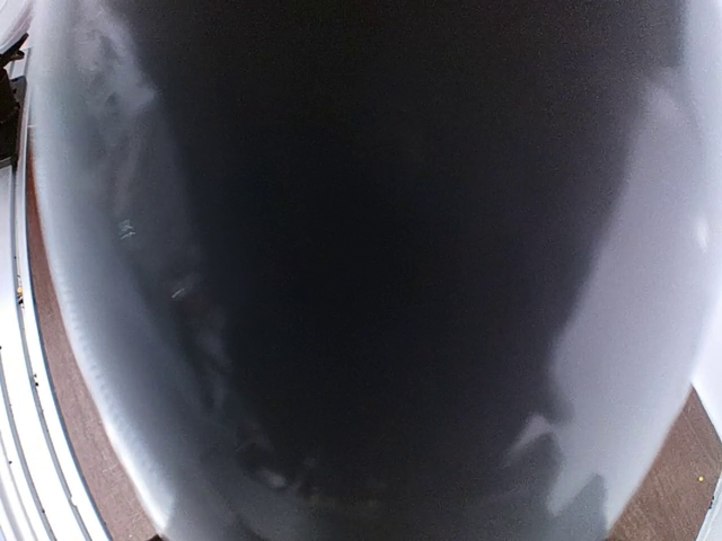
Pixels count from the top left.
Prompt: Calculate the distance from point x=106, y=434 to point x=642, y=522.
A) 183 millimetres B) 318 millimetres C) 553 millimetres D) 961 millimetres
Response: C

Prompt: How far does the camera sit from point x=125, y=499?
A) 200 millimetres B) 96 millimetres
Response: A

Prompt: please estimate depth for point x=82, y=443
A) 119 millimetres B) 638 millimetres C) 209 millimetres D) 365 millimetres
Response: C

Prompt: Looking at this photo, what's the depth of point x=42, y=383?
A) 217 millimetres B) 133 millimetres C) 353 millimetres D) 575 millimetres
Response: A

Prompt: camera to point x=106, y=434 distance pls
A) 127 millimetres B) 220 millimetres
Response: B

